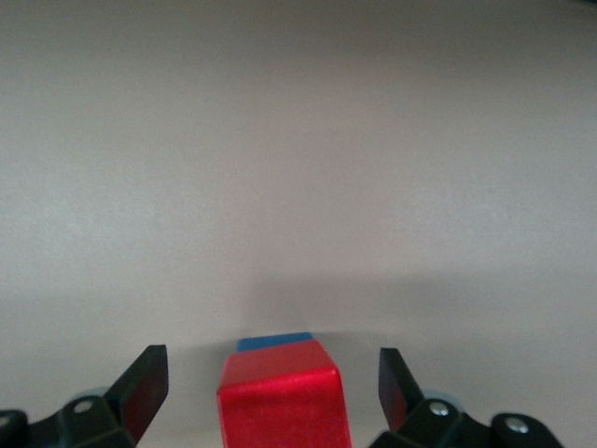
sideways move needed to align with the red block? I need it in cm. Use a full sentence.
Centering the tool tip on the red block calls for a sideways translation of 0.3 cm right.
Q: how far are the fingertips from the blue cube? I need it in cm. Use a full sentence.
The straight-line distance between the gripper tips and the blue cube is 6.1 cm.
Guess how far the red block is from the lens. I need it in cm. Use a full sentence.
The camera's distance to the red block comes out to 14.4 cm.
